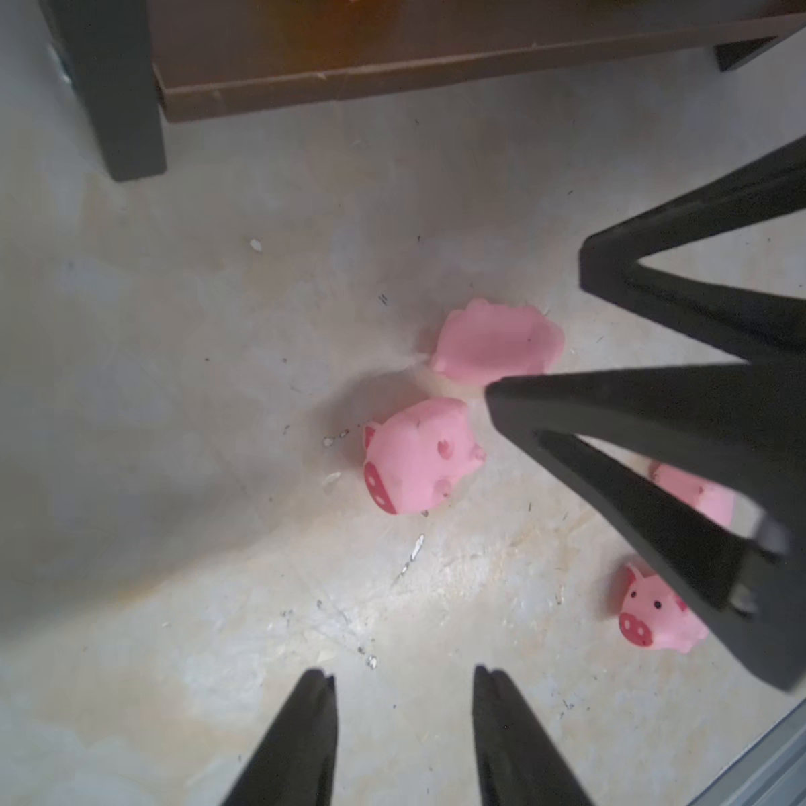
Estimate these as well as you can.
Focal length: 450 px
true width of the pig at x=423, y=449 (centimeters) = 3.9
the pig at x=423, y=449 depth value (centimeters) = 13.9
